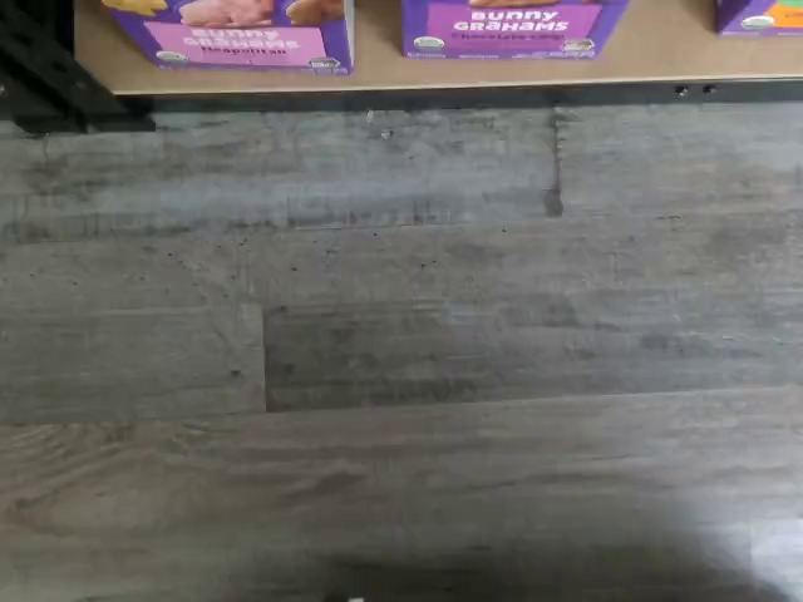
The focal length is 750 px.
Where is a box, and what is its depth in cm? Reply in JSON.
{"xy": [221, 34], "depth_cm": 47.0}
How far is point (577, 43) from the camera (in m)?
0.513
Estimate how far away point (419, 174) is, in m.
0.606
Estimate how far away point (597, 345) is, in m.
0.593
